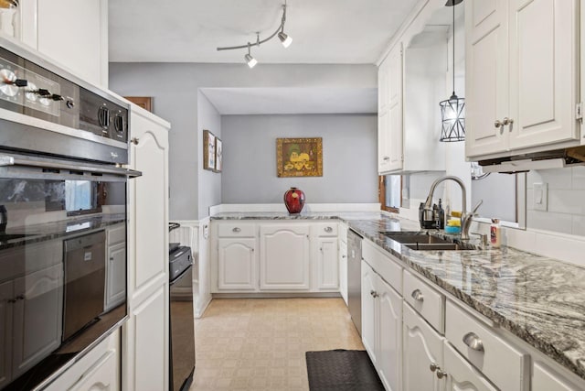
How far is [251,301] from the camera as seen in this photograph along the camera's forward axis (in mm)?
3988

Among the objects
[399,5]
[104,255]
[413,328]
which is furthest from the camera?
[399,5]

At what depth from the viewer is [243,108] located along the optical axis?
4406 millimetres

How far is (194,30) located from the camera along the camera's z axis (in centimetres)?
295

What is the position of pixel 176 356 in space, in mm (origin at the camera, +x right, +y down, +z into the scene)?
(-602, 838, 1995)

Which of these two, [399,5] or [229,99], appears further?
[229,99]

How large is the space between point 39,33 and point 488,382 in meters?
1.52

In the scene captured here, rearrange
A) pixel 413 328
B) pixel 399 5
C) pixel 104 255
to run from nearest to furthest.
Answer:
1. pixel 104 255
2. pixel 413 328
3. pixel 399 5

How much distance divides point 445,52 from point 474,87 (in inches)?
52.6

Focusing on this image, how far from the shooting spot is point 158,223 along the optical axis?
168 cm

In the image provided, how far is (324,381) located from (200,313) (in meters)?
1.58

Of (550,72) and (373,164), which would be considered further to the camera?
(373,164)

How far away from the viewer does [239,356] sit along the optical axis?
2691 mm

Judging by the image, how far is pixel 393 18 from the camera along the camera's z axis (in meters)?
2.79

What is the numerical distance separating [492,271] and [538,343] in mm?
635

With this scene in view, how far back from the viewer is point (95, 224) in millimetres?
1017

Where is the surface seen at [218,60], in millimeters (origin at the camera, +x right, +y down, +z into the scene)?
(-703, -1268, 3615)

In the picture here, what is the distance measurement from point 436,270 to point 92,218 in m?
1.14

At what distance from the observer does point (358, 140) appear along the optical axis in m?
4.72

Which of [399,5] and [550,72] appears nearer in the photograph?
[550,72]

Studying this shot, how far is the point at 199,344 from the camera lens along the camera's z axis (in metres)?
2.90

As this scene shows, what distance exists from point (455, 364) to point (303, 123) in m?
3.82

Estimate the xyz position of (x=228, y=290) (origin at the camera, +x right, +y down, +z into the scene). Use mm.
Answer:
(-673, 993, 4004)
